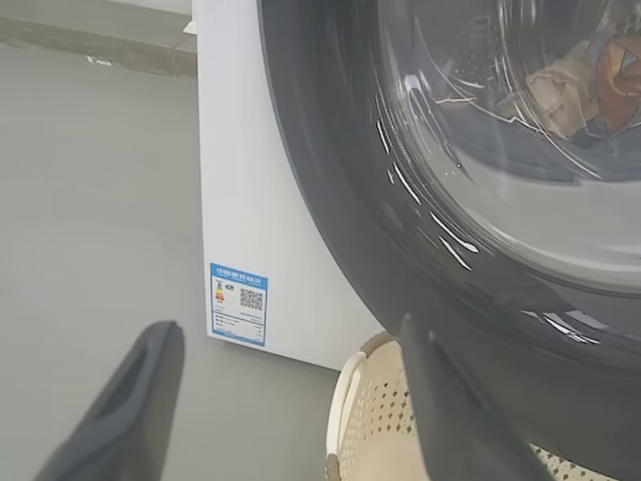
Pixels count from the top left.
> Tell me the distance from the viewpoint to the spot at pixel column 346, row 337. I need it in centimetres. Roughly is fine.
It's roughly 60 cm from the lens.
> Tell me the distance from the viewpoint to the white boxy washing machine at column 245, row 119. I need it in centimetres. Roughly is fine.
It's roughly 49 cm from the lens.
> Tell me the distance from the viewpoint to the spot at pixel column 48, row 366. I need it in centimetres. Roughly is fine.
It's roughly 62 cm from the lens.
> Tell me the distance from the viewpoint to the spot at pixel column 92, row 334. I need it in centimetres. Roughly is fine.
It's roughly 67 cm from the lens.
> Tell me the distance from the viewpoint to the spot at pixel column 35, row 384. I need it in centimetres. Roughly is fine.
It's roughly 60 cm from the lens.
